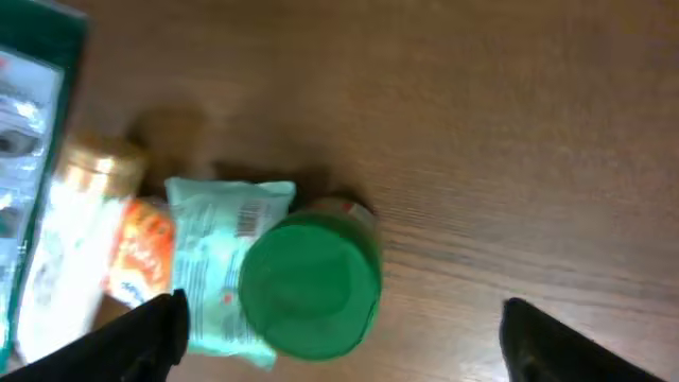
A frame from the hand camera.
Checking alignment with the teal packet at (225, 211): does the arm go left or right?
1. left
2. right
1
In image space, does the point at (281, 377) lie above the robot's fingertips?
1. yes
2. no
2
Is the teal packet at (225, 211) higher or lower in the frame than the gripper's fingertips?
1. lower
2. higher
2
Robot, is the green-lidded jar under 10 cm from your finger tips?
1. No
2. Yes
2
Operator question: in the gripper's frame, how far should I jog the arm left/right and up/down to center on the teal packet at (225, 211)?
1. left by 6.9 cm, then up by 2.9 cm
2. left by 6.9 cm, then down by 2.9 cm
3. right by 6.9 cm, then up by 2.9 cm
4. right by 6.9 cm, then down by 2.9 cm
2
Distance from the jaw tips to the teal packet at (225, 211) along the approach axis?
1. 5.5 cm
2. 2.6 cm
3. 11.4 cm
3
